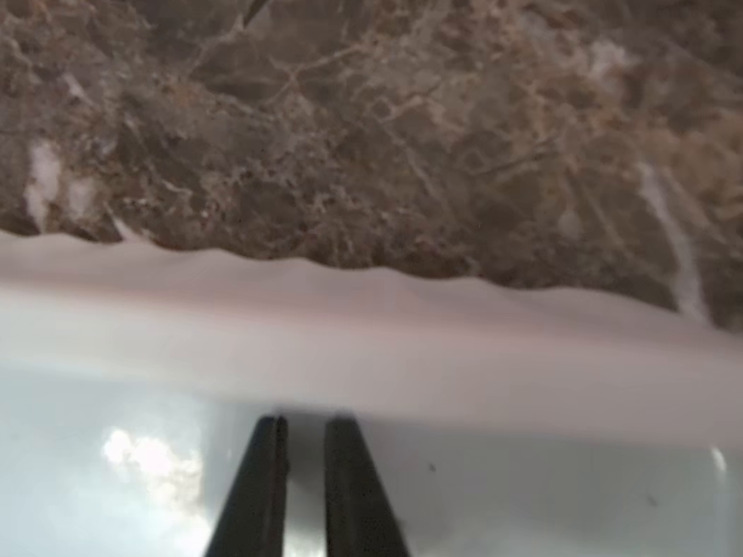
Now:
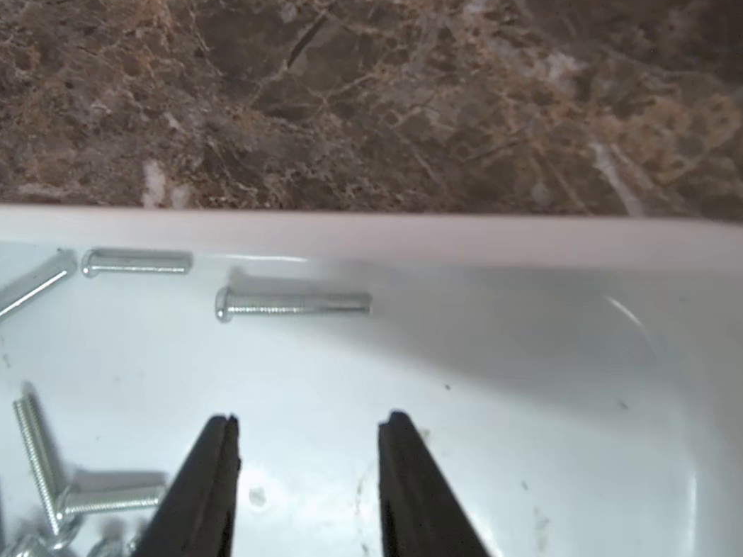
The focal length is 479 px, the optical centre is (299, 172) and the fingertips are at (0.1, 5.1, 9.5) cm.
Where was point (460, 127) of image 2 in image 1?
[472, 128]
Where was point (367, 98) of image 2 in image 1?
[350, 79]
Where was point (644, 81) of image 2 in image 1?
[710, 88]
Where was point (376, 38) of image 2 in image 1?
out of view
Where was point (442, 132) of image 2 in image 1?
[448, 133]
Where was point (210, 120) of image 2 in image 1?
[130, 91]
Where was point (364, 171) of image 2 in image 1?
[340, 177]
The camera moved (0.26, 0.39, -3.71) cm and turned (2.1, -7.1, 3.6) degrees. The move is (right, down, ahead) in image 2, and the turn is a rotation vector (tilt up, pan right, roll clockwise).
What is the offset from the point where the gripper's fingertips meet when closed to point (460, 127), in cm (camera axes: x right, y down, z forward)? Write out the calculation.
Match in image 1: (472, 128)
Lens distortion: small
Without the rotation = (472, 128) rotated by (-2.1, 7.1, -3.6) degrees = (539, 131)
Disparity in x = 539 - 460 = 79 px
Pixels from centre = 539 - 299 = 240 px
Depth = (focal length · move right - pixels from centre · move ahead) / disparity = (479 · 0.26 - 240 · (-3.71)) / 79 = (124.54 - (-890.4)) / 79 = 1014.94 / 79 = 12.8 cm
Right of the camera = (x - centre x) · depth / focal length = (460 - 299) · 12.8 / 479 = 4.3 cm
Down from the camera = (y - centre y) · depth / focal length = (127 - 172) · 12.8 / 479 = -1.2 cm
From the fingertips = (right, down, depth) - fingertips = (4.3, -1.2, 12.8) - (0.1, 5.1, 9.5) = (4.2, -6.3, 3.3) cm
Between the fingers? no
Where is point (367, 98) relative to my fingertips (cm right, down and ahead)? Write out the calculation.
Match in image 1: (350, 79)
Lens distortion: small
Without the rotation = (350, 79) rotated by (-2.1, 7.1, -3.6) degrees = (405, 90)
Disparity in x = 405 - 367 = 38 px
Pixels from centre = 405 - 299 = 106 px
Depth = (focal length · move right - pixels from centre · move ahead) / disparity = (479 · 0.26 - 106 · (-3.71)) / 38 = (124.54 - (-393.26)) / 38 = 517.8 / 38 = 13.6 cm
Right of the camera ≈ 1.9 cm
Down from the camera ≈ -1.9 cm
From the fingertips = (right, down, depth) - fingertips = (1.9, -1.9, 13.6) - (0.1, 5.1, 9.5) = (1.8, -7.0, 4.1) cm
Between the fingers? no
